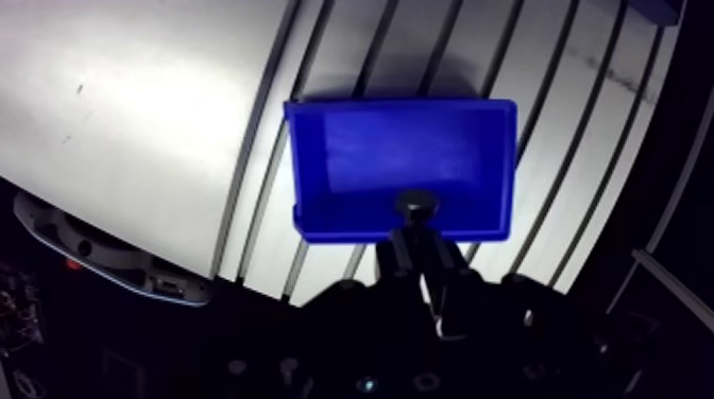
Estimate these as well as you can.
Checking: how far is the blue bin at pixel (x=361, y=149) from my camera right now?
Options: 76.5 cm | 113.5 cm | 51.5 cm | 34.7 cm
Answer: 34.7 cm
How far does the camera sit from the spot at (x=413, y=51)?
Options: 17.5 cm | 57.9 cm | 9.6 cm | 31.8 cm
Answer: 31.8 cm
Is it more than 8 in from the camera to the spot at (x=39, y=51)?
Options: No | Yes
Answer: Yes
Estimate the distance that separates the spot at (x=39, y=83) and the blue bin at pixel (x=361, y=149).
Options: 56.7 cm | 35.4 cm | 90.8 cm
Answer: 35.4 cm
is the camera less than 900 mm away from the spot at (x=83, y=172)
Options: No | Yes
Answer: Yes
